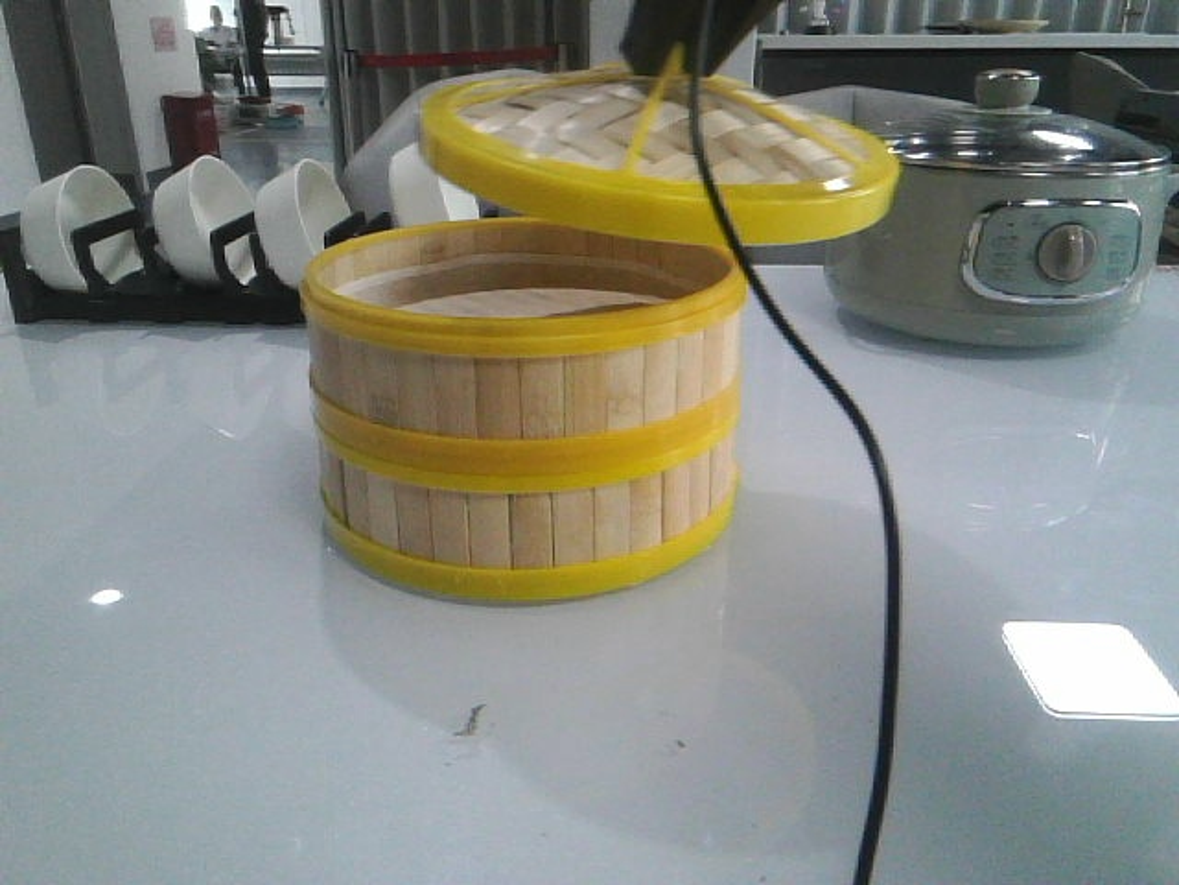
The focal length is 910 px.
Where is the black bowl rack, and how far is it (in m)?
(124, 283), 0.841 m
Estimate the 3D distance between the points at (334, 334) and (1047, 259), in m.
0.494
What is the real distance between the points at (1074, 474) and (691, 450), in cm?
25.1
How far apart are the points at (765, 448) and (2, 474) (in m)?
0.447
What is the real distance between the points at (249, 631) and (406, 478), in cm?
9.4
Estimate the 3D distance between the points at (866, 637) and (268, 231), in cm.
57.9
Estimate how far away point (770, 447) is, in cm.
55.2
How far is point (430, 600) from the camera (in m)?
0.407
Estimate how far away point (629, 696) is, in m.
0.351
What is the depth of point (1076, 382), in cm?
65.6
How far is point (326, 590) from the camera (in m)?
0.417
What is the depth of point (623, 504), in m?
0.394
